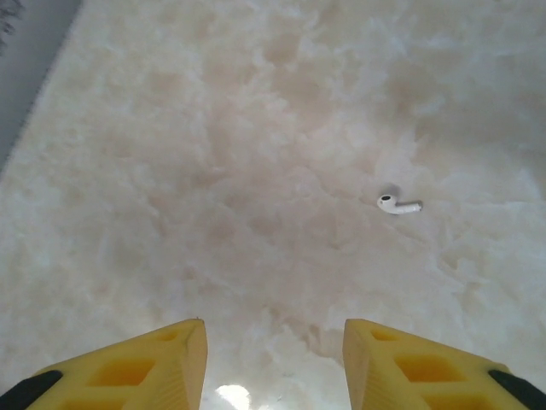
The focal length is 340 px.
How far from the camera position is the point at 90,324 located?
1.193 feet

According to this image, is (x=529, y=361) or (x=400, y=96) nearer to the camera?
(x=529, y=361)

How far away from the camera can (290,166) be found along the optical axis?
30.7 centimetres

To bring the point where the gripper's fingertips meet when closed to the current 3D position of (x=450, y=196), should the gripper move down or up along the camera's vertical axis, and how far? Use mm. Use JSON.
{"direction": "up", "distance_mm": 44}

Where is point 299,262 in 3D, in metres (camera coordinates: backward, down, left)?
(-0.286, 0.046, -0.023)

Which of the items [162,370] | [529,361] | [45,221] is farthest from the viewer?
[45,221]

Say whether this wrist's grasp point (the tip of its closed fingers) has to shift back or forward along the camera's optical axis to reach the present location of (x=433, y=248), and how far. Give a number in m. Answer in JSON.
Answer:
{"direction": "forward", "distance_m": 0.155}

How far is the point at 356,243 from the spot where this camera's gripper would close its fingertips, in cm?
19.0

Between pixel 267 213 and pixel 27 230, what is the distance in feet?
1.13

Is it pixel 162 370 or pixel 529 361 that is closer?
pixel 162 370

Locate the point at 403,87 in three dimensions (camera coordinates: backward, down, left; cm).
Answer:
(-28.0, -10.1, -10.9)

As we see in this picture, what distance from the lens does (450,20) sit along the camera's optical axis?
274mm

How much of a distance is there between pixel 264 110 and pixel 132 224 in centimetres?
18.8

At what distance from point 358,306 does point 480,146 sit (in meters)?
0.15

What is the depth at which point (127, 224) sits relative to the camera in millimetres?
371

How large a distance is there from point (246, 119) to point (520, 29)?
23.4cm

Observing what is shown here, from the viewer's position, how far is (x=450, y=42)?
0.27 meters

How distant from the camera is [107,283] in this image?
365 millimetres

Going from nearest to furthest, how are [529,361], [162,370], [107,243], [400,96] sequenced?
[162,370] → [529,361] → [400,96] → [107,243]

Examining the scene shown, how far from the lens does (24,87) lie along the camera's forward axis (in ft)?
1.71

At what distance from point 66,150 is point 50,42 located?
0.23m

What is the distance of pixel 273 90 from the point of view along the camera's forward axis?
32.9 cm

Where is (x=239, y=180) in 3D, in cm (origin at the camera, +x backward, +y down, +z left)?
(-32.5, -2.7, 3.3)

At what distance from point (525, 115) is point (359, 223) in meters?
0.14

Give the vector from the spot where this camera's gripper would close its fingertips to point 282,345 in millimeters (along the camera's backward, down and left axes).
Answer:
(-185, 78, -7)

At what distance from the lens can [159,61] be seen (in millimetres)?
399

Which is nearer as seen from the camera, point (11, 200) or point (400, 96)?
point (400, 96)
